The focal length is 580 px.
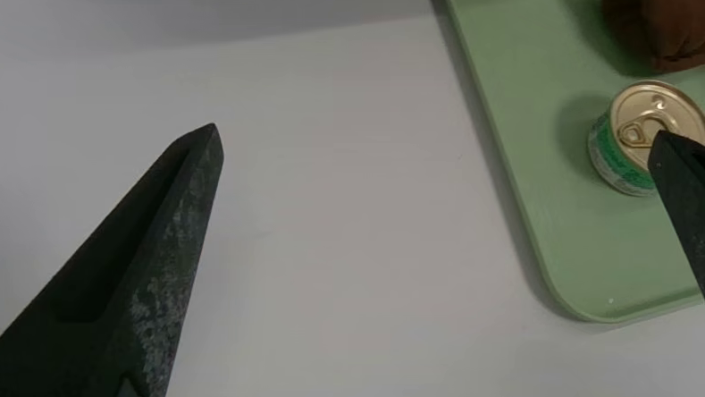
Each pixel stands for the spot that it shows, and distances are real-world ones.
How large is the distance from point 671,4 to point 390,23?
0.178 m

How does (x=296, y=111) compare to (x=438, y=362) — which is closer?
(x=438, y=362)

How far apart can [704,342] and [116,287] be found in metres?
0.344

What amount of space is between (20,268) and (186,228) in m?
0.249

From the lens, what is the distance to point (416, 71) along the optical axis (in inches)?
14.58

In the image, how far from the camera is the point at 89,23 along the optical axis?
0.361 metres

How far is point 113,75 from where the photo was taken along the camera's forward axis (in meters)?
0.350

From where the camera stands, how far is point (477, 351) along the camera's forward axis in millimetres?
311

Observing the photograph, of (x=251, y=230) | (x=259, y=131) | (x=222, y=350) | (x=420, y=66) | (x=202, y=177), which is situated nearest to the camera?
(x=202, y=177)

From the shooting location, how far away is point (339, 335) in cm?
30.8

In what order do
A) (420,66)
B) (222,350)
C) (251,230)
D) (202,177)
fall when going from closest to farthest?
(202,177) < (222,350) < (251,230) < (420,66)

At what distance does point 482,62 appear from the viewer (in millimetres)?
374

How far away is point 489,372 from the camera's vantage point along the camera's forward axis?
308 mm

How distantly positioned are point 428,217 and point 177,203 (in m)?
0.249

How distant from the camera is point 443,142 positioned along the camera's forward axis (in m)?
0.354

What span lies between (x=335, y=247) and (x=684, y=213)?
23.1 cm

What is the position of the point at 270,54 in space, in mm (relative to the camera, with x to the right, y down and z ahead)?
(-52, -92, 365)

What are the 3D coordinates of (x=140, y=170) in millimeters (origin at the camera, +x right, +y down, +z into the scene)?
(-118, -16, 331)

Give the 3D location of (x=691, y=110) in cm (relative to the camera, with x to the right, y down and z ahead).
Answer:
(20.7, -5.4, 33.6)

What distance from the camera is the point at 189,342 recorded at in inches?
11.84

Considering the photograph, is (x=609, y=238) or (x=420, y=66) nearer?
(x=609, y=238)

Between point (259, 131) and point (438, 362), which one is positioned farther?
point (259, 131)

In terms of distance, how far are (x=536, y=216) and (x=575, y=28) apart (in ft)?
0.490
